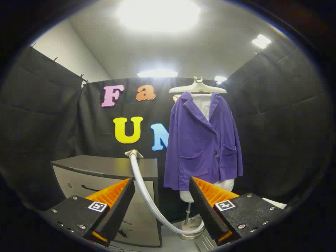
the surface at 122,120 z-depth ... 114.4 cm
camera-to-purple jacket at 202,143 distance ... 56.5 cm
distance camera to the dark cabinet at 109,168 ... 41.5 cm
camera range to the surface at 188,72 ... 310.1 cm
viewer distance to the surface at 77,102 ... 105.4 cm
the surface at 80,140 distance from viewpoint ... 95.7 cm
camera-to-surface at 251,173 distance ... 73.9 cm
